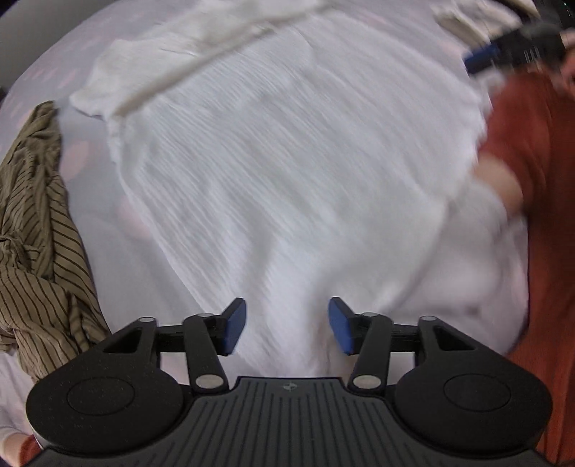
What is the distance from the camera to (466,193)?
225mm

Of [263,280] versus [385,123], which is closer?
[263,280]

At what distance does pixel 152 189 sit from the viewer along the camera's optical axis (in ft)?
0.808

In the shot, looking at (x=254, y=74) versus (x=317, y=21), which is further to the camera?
(x=317, y=21)

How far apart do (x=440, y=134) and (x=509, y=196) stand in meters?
0.111

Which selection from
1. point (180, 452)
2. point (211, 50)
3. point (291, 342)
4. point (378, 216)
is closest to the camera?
point (180, 452)

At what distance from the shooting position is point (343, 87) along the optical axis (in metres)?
0.284

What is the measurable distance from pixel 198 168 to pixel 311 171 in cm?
11.1

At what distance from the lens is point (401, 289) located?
0.190 meters

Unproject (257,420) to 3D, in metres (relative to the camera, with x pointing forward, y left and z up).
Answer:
(0.048, 0.006, -0.038)

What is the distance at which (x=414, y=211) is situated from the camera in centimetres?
22.7

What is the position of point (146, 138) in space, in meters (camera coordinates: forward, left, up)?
(0.270, 0.163, 0.121)

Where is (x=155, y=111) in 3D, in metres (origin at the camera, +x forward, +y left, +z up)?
(0.285, 0.165, 0.165)

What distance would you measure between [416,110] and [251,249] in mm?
257

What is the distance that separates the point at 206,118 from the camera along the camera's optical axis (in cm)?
27.3

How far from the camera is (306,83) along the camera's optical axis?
287mm

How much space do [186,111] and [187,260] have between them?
184 mm

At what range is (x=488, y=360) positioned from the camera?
0.057 meters

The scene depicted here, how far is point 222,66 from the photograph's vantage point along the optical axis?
30.8 cm

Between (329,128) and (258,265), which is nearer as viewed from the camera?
(258,265)

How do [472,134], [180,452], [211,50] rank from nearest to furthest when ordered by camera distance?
[180,452]
[472,134]
[211,50]

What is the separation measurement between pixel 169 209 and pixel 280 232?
110 millimetres

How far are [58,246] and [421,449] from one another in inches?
13.62
